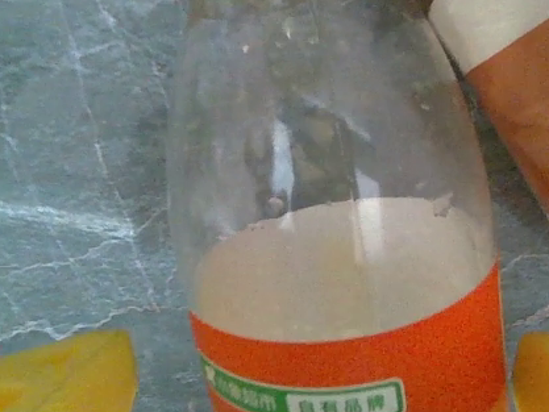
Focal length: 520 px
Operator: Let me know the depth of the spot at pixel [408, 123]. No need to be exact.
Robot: About 7 cm from the camera.
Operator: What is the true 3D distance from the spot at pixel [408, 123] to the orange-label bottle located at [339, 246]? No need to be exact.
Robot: Roughly 2 cm in a straight line.
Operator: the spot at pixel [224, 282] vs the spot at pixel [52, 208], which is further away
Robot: The spot at pixel [52, 208] sits farther back.
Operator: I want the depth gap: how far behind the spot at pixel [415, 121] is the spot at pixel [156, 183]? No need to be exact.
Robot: Around 6 cm deeper.
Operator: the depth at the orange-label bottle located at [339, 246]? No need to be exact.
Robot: Close to 7 cm.
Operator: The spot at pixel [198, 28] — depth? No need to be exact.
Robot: About 7 cm from the camera.
